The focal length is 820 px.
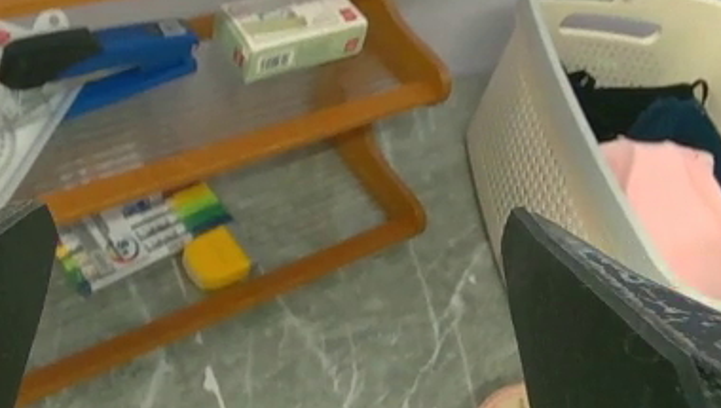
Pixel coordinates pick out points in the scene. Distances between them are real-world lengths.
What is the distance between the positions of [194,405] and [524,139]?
35.2 centimetres

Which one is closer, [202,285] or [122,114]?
[122,114]

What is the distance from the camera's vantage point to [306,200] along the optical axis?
76.4 cm

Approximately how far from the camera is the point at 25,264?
134mm

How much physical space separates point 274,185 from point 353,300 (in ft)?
0.44

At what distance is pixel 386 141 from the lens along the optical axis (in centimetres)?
84.7

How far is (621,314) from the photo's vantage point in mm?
97

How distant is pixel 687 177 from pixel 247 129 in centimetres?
39.0

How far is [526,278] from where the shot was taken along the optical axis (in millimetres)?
136

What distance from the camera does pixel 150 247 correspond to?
650 mm

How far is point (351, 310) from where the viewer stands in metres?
0.71

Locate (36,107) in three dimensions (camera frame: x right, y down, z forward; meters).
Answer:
(-0.214, -0.064, 0.525)

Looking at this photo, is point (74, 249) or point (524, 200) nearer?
point (74, 249)

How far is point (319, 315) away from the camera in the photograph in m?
0.69

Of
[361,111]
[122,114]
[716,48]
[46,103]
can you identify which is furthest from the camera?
[716,48]

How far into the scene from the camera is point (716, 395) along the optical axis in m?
0.08

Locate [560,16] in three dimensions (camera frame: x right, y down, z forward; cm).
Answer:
(19.4, -18.3, 79.6)

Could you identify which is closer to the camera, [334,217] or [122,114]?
[122,114]

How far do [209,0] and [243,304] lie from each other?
0.24 meters

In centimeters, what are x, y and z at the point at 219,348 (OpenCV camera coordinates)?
(-11.1, 11.2, 64.8)

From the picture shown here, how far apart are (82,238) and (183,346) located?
0.12 metres

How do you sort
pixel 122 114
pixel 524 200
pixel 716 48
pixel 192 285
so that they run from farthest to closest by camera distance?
pixel 716 48 > pixel 524 200 > pixel 192 285 > pixel 122 114
